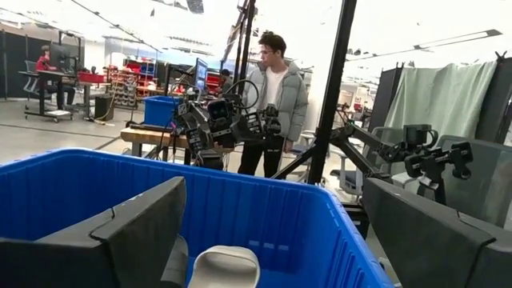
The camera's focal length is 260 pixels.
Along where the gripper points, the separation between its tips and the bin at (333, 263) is 191 mm.
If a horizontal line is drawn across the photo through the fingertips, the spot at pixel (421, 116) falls above it.
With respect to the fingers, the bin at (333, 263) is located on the right.
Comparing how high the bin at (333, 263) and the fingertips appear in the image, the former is lower.
